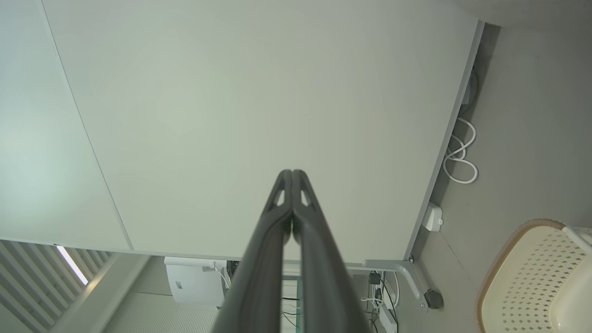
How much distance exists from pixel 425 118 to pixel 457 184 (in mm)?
267

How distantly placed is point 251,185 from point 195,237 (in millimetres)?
363

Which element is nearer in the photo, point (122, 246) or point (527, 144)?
point (527, 144)

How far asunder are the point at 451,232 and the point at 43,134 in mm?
1426

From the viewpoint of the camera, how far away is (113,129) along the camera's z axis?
2.306 feet

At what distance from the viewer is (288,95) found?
2.129 feet

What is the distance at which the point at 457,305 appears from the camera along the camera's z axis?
708 millimetres

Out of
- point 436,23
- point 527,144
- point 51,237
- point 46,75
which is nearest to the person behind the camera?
point 527,144

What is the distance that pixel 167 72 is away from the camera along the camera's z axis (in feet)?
2.046

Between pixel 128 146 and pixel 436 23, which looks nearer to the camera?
pixel 436 23

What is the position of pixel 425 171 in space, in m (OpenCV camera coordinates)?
(0.439, 0.021, 0.749)

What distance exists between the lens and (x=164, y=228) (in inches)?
35.52

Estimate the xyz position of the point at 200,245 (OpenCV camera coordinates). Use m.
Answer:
(-0.392, 0.336, 0.941)

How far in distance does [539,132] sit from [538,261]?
280mm

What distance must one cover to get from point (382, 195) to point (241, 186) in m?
0.503

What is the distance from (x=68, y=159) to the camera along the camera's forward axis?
2.489 ft

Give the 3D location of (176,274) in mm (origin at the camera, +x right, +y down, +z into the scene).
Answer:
(-567, 527, 1068)

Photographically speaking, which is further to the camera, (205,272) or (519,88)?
(205,272)

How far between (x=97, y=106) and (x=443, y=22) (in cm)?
100.3

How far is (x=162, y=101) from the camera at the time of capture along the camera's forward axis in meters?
0.661

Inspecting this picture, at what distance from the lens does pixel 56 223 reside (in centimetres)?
90.2

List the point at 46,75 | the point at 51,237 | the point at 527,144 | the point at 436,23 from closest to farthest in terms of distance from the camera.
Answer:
1. the point at 527,144
2. the point at 436,23
3. the point at 46,75
4. the point at 51,237

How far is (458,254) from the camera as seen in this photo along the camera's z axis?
2.365 feet
